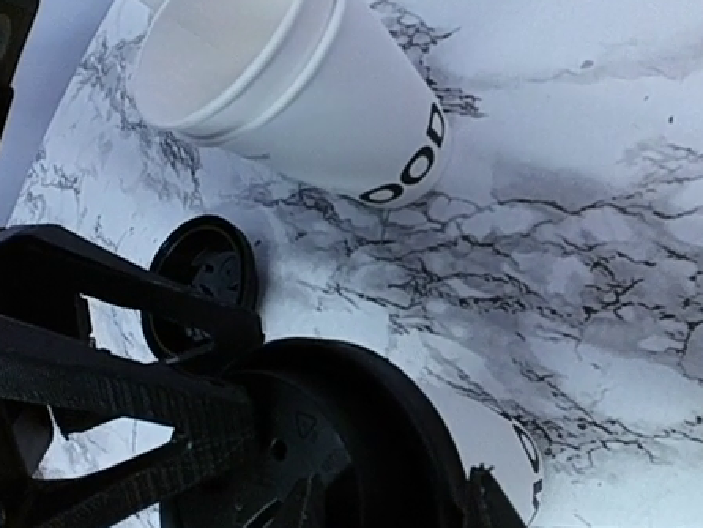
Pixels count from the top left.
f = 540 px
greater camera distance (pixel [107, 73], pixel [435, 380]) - Pixel [107, 73].
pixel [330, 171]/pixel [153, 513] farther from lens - Pixel [153, 513].
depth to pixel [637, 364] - 18 centimeters.
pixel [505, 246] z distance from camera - 22 centimeters.
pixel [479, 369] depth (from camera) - 22 centimeters.
